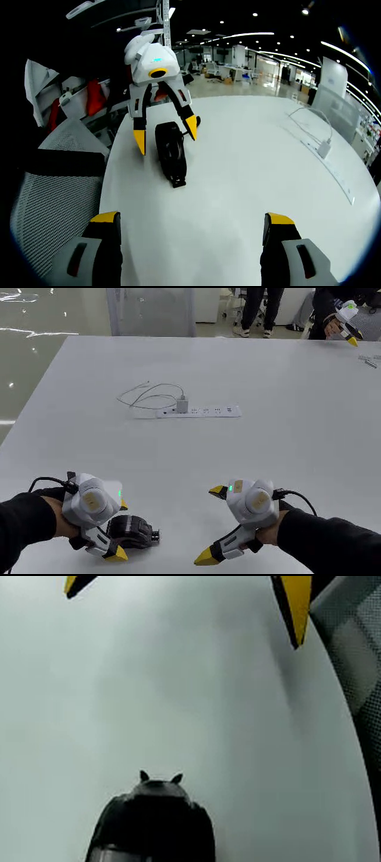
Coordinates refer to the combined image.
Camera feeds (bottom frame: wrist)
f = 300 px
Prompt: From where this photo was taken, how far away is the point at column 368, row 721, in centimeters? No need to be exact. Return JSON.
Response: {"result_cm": 27}

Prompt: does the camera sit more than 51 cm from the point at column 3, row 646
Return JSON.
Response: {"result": false}

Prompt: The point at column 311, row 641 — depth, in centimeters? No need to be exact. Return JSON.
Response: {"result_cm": 31}

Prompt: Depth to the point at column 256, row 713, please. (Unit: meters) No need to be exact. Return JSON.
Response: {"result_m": 0.24}

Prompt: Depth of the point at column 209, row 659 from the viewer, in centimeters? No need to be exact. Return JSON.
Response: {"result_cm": 26}

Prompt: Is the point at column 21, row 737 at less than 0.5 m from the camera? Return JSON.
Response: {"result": true}

